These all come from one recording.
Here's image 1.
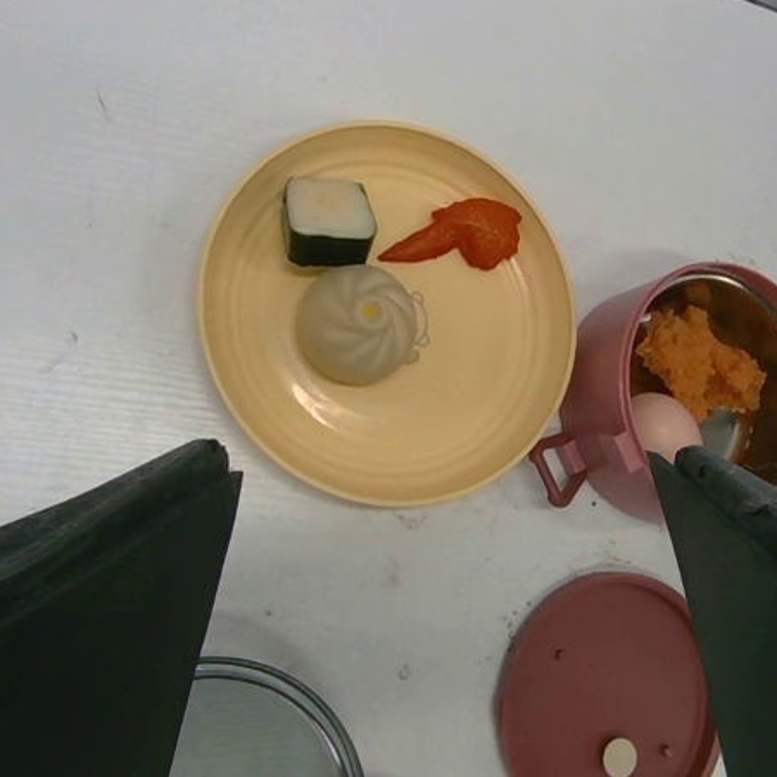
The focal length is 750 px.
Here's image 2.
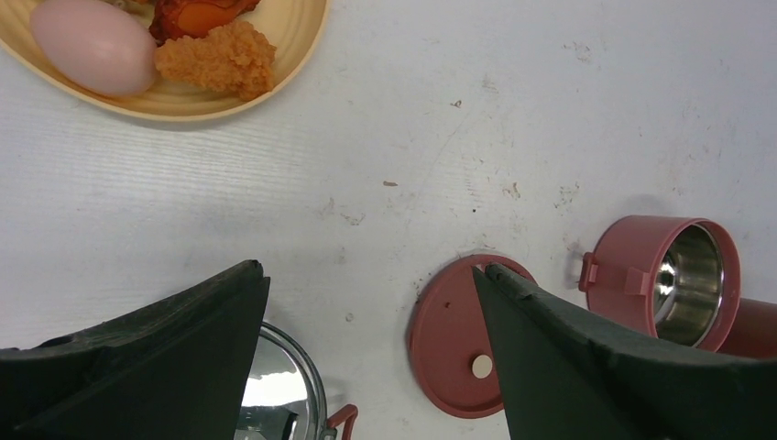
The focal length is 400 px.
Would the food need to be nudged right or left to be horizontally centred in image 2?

Right.

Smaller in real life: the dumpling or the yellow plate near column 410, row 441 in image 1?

The dumpling.

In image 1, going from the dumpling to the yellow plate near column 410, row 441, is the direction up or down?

Down.

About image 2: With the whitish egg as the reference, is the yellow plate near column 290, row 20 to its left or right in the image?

Right.

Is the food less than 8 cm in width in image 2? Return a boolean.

True

